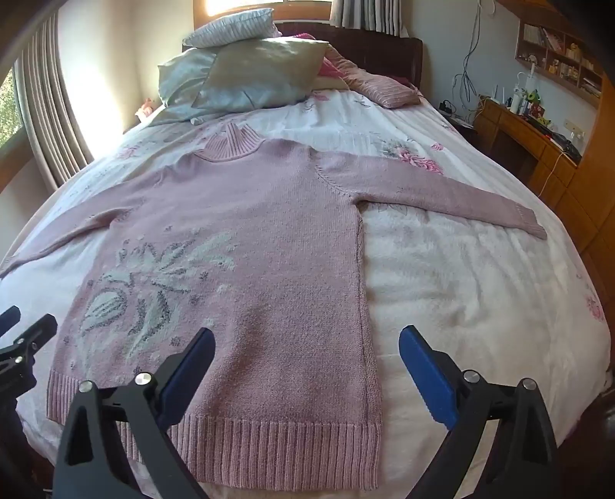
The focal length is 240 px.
Looking through the camera, the spot at pixel (389, 227) is about 322 millimetres away.
The distance from the camera to the spot at pixel (356, 106) is 759 millimetres.
Relative to the camera, the spot at pixel (323, 238) sits at a depth of 300 millimetres.
From where the picture was taken, the spot at pixel (499, 319) is about 229 millimetres away.
From where the picture was taken, the spot at pixel (396, 176) is about 395 millimetres away.
In this image, the depth of the spot at pixel (430, 107) is roughly 950 millimetres.
The vector from the spot at pixel (430, 107) to the spot at pixel (200, 78) has a length of 1144 millimetres.
